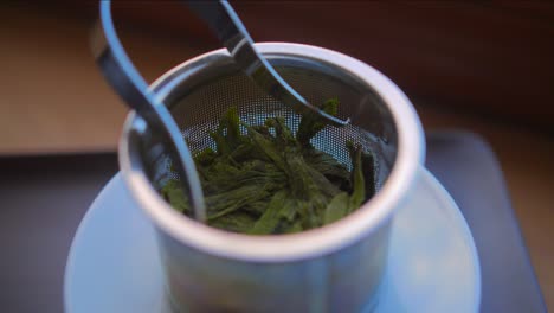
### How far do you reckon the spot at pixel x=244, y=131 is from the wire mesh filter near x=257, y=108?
0.007 meters.

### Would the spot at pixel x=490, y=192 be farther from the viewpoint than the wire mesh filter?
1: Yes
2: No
1

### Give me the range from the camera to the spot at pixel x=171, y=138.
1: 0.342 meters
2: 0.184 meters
2

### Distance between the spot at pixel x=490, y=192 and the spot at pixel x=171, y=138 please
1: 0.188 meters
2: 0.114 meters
2

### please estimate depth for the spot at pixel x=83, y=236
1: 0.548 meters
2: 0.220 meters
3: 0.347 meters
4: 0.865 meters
2

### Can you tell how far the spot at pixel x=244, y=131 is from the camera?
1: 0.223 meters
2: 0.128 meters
1

